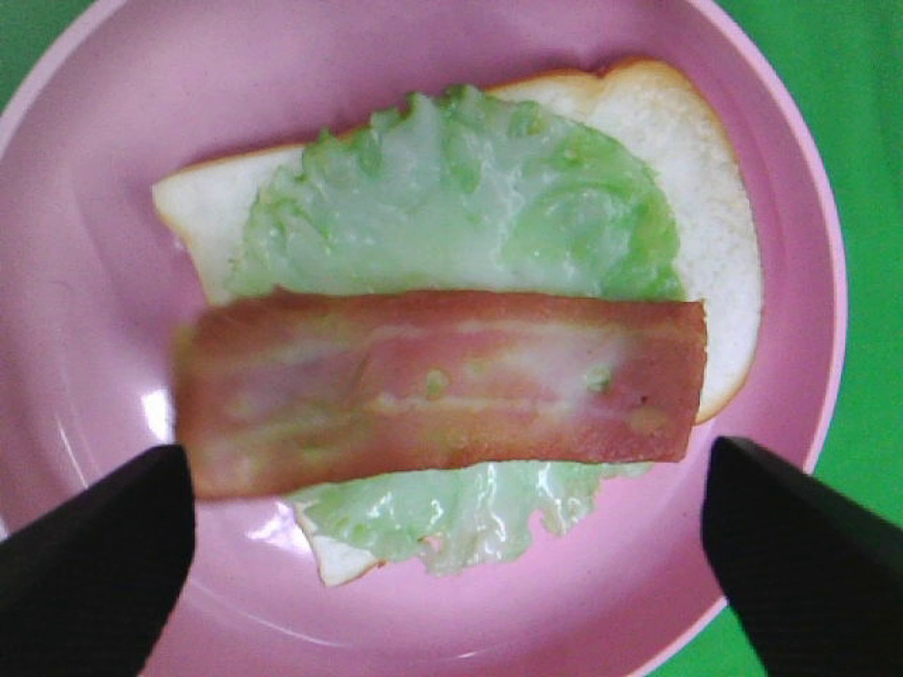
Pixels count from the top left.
The gap between the jaw tips and the bacon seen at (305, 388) is about five centimetres.
The gap from the gripper tips to the plate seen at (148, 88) is around eleven centimetres.
